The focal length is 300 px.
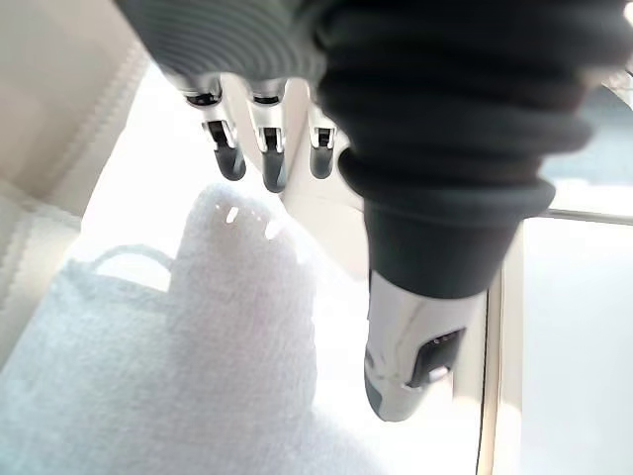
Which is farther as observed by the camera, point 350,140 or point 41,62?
point 41,62

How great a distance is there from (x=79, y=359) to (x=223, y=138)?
6.00 inches

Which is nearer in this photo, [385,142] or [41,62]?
[385,142]

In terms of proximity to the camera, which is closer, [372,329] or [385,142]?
[385,142]

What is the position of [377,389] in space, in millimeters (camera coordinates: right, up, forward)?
(17, -46, 97)

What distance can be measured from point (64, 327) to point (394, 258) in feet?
0.635

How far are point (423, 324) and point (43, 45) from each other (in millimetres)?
202

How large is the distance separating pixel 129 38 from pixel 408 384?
0.748 feet

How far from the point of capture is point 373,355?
0.092 m

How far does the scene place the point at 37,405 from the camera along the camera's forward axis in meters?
0.162

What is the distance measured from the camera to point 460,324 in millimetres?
73

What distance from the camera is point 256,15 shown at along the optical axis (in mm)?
55

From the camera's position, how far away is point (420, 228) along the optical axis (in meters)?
0.060

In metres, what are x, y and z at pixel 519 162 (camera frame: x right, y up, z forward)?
(0.034, 0.014, 0.051)

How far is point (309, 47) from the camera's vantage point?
0.056 meters

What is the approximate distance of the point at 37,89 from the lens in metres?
0.138

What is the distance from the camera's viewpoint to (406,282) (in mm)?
69
